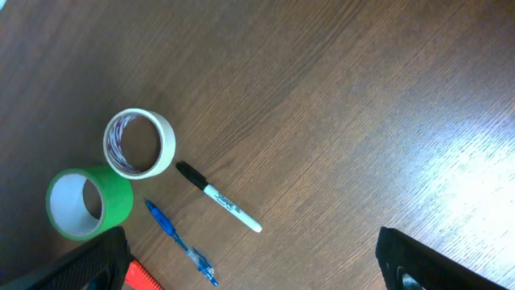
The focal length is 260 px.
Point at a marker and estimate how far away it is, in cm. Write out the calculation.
Position in the image: (191, 174)
Opposite edges: (177, 163), (261, 229)
Apparent span = √((261 - 177)² + (229 - 163)²) = 107 px
Physical span ≈ 13.7 cm
Distance from the camera = focal length · physical span / apparent span = 260 · 13.7 / 107 = 33.3 cm
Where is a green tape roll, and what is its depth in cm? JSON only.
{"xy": [72, 220], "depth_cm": 34.2}
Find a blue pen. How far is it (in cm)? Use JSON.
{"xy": [204, 267], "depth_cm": 33.9}
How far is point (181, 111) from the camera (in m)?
0.34
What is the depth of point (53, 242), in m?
0.39
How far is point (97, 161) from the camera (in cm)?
36.8
